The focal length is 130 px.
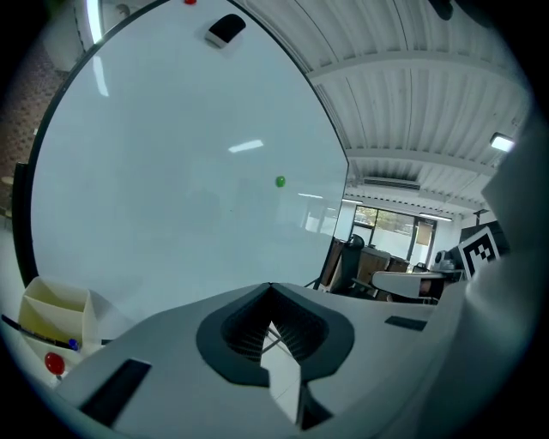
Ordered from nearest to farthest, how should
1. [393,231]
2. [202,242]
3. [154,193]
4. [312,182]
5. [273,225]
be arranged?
[154,193] → [202,242] → [273,225] → [312,182] → [393,231]

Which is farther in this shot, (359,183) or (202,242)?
(359,183)

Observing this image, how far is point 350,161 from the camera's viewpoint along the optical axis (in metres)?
2.864

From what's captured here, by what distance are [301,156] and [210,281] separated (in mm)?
459

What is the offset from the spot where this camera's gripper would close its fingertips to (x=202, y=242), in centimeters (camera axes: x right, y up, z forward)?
(-14.8, 0.5, 12.3)

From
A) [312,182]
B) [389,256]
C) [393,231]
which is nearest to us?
[312,182]

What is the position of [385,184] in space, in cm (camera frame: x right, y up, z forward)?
(284.4, 84.0, 265.5)

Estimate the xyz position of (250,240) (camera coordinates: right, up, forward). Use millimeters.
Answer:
(-61, -59, 326)

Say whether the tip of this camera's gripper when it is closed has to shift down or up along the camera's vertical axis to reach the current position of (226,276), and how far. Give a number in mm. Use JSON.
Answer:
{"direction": "down", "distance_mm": 91}

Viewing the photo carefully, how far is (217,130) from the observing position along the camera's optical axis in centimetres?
20.7

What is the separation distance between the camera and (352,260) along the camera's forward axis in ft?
4.750

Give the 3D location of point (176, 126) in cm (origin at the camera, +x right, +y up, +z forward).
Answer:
(-15.7, 14.8, 15.4)

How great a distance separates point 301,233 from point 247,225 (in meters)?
0.284

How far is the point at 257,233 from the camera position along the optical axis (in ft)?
1.119

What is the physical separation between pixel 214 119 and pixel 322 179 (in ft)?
1.670

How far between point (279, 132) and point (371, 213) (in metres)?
5.639

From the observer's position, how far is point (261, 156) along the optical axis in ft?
0.971

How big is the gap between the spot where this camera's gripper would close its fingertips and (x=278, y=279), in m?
0.407

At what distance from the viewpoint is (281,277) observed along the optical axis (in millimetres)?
487

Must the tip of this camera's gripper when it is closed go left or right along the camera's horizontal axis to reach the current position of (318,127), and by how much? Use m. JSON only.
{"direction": "right", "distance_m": 0.185}

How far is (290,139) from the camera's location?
0.359 m

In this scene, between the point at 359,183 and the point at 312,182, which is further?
the point at 359,183

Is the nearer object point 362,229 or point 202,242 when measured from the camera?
point 202,242

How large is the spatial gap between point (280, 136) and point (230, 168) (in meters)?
0.182

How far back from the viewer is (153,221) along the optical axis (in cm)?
16.4

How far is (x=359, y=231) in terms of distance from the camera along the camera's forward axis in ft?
15.121

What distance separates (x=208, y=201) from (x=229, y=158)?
96 mm
